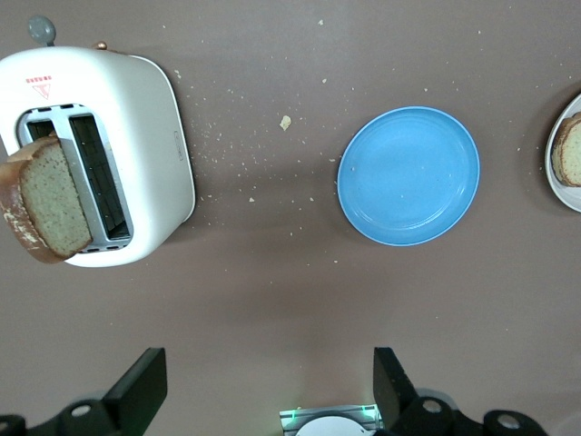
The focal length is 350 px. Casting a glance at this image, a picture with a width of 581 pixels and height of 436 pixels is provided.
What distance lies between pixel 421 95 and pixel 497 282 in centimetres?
32.7

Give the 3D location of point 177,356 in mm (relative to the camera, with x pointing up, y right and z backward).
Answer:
(-240, -207, -624)

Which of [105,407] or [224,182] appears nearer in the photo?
[105,407]

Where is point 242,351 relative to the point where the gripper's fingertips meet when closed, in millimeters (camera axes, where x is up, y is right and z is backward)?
(-167, -80, -455)

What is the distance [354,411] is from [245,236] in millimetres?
409

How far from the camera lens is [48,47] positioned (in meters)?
0.320

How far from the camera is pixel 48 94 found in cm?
32.2

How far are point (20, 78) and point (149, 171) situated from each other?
0.437 ft

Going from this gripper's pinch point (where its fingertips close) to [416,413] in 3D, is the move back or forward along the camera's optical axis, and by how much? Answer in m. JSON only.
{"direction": "back", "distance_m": 0.064}

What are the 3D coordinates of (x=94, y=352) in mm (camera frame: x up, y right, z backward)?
(-233, -354, -621)

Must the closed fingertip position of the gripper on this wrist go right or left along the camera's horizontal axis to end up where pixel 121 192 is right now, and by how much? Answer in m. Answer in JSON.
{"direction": "left", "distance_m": 0.164}

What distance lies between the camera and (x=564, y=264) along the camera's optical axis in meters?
0.559

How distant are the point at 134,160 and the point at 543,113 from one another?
52.6 centimetres

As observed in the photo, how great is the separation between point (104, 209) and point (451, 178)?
0.452m

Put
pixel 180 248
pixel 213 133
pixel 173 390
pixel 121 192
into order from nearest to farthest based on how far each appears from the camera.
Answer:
1. pixel 121 192
2. pixel 213 133
3. pixel 180 248
4. pixel 173 390

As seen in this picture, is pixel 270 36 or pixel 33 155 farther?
pixel 270 36

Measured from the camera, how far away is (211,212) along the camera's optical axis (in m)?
0.530

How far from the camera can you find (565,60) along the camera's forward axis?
0.457m

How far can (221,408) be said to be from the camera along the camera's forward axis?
0.666 m

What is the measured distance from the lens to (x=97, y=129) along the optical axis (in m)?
0.363

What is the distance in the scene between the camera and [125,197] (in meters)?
0.356

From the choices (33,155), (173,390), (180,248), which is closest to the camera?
(33,155)

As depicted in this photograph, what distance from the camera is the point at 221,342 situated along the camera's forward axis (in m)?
0.613

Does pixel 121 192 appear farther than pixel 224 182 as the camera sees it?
No

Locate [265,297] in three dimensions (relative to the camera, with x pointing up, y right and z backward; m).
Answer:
(-0.124, -0.047, -0.581)

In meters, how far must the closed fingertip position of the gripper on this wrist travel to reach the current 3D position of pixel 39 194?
0.267

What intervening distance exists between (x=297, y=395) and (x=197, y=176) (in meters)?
0.441
